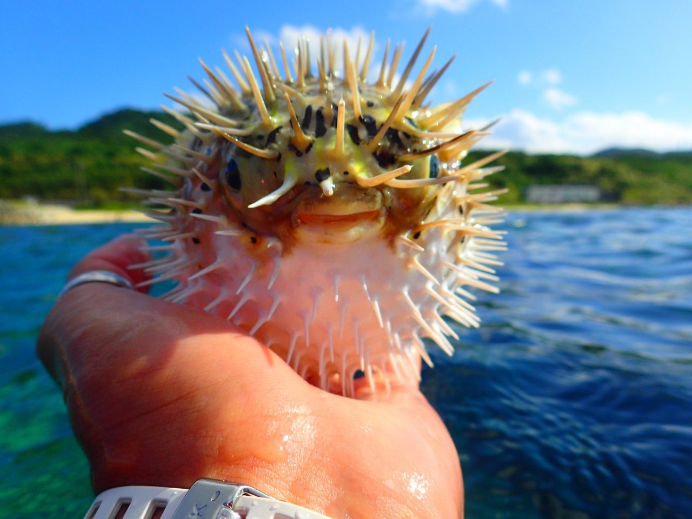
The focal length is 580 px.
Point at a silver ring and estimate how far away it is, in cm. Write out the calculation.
Position in the image: (96, 279)
Opposite edges: (65, 284), (131, 281)
Size in pixels = sqrt((131 - 65)^2 + (284 - 281)^2) = 66 px
True size: about 2.1 cm
Distance = focal length * true size / size in pixels = 580 * 2.1 / 66 = 18.5 cm
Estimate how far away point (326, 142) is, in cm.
13.1
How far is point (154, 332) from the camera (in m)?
0.14
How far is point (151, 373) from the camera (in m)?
0.13
